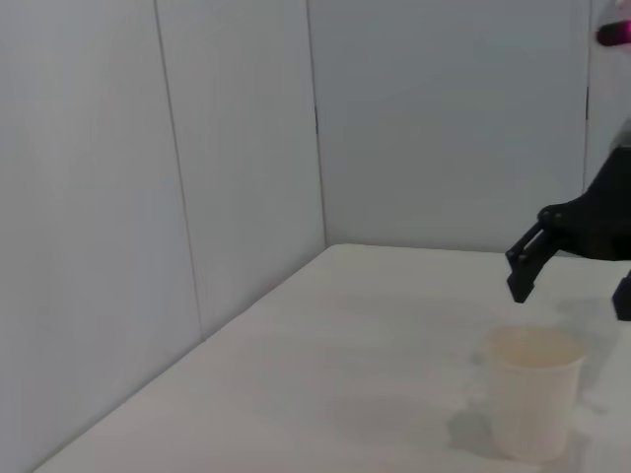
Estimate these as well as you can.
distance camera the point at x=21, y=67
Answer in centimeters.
44.5 centimeters
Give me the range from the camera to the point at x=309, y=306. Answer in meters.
0.748 meters
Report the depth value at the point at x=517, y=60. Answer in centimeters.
81.3 centimeters
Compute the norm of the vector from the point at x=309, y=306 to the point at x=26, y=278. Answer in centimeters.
36.5 centimeters
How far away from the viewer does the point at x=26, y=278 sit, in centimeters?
45.7 centimeters
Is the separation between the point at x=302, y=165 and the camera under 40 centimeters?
No
